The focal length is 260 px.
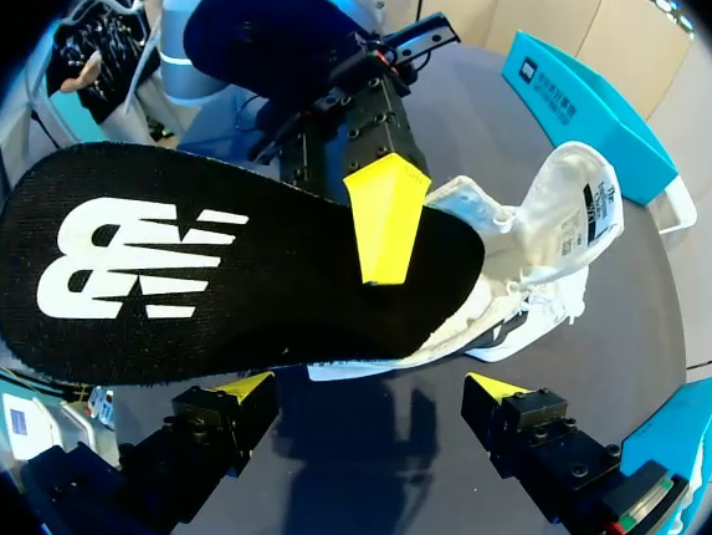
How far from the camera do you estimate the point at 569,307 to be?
16.9cm

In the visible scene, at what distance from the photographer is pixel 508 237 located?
0.489 ft

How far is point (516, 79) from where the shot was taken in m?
0.381

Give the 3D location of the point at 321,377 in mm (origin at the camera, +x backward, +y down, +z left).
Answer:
(-191, 86, 28)

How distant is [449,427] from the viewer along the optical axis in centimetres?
18.0

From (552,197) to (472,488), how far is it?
243 millimetres

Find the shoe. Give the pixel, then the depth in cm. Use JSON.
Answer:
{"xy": [539, 250], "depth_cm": 13.5}

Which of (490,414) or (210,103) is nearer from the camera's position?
(490,414)

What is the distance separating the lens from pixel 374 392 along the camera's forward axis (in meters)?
0.195

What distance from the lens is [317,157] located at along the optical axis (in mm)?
114

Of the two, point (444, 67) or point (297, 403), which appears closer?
point (297, 403)

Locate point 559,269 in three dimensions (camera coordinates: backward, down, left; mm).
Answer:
(-112, -1, -112)

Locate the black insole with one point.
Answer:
(205, 263)

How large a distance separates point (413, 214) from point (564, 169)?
0.337 ft

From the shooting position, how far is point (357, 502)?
0.507ft

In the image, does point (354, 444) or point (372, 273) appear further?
point (354, 444)

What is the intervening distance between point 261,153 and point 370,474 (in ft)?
0.810

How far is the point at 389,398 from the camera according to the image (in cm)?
19.2

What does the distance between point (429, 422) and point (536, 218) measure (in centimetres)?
17.6
